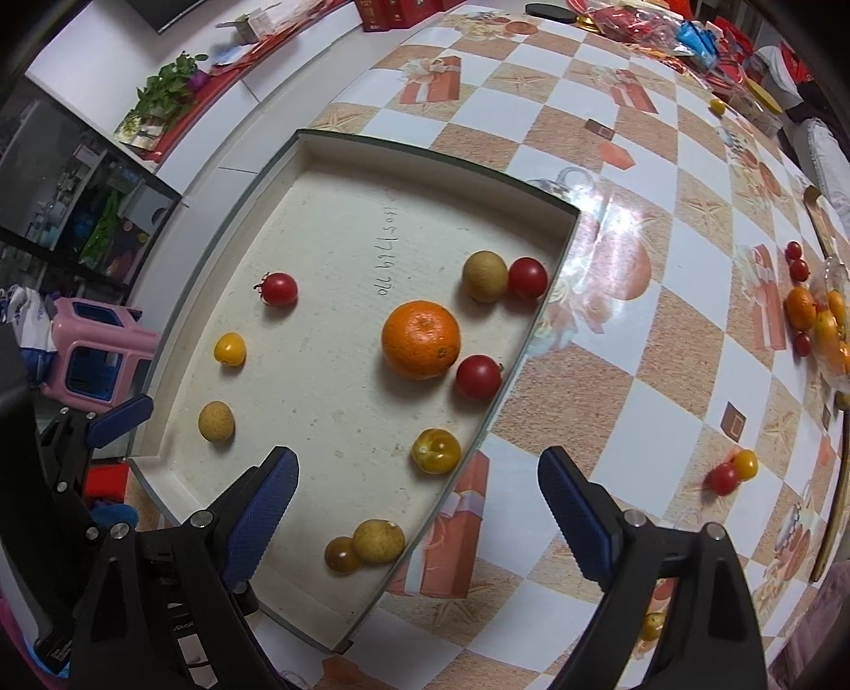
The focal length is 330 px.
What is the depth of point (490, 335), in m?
0.176
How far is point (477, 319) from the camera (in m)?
0.179
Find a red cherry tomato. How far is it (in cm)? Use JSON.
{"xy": [476, 379], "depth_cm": 15.5}
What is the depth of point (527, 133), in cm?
19.9
